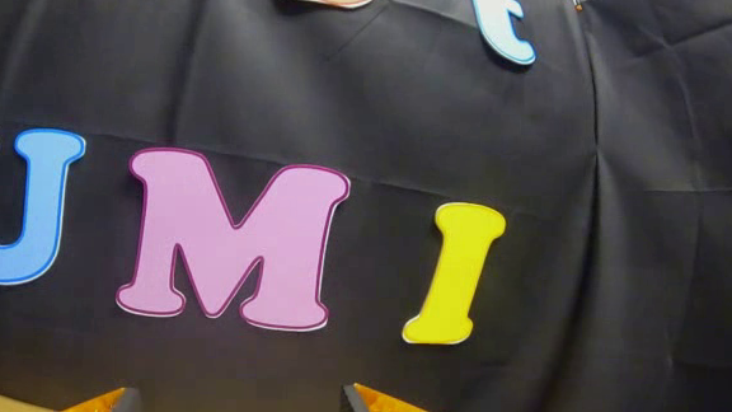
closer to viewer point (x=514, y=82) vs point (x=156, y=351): point (x=156, y=351)
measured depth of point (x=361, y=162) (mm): 674
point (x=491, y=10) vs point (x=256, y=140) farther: point (x=491, y=10)
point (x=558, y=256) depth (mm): 845
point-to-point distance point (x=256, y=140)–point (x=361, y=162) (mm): 178
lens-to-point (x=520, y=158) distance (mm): 795
